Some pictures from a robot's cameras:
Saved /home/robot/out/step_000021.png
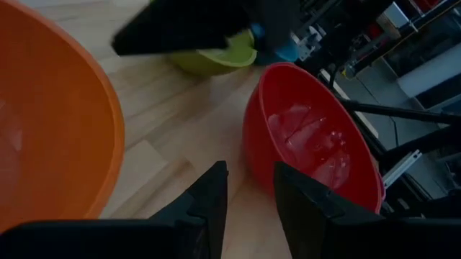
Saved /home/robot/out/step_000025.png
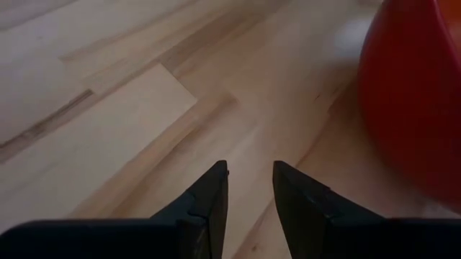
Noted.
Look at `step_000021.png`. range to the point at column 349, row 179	36.8 centimeters
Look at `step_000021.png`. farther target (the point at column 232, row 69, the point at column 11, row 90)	The point at column 232, row 69
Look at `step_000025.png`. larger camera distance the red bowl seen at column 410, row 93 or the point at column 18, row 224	The red bowl seen at column 410, row 93
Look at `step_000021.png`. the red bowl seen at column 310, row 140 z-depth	41.1 centimeters
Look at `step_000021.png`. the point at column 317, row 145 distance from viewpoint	40.8 centimeters
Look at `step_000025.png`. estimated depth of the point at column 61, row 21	15.8 centimeters
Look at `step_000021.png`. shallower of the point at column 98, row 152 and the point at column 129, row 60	The point at column 98, row 152
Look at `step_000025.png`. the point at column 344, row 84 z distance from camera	23.8 centimeters
